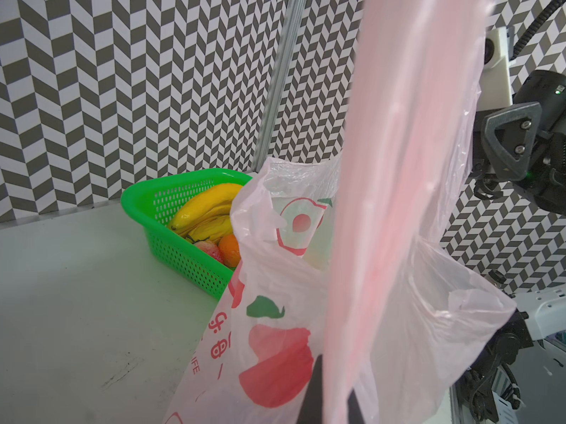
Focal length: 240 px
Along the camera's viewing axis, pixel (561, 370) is 45.9 cm out.
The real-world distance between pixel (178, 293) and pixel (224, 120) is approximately 45.1 cm.
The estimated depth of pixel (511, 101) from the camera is 22.1 cm.
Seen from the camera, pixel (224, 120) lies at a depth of 68.3 cm.
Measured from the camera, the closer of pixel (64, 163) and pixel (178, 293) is pixel (178, 293).
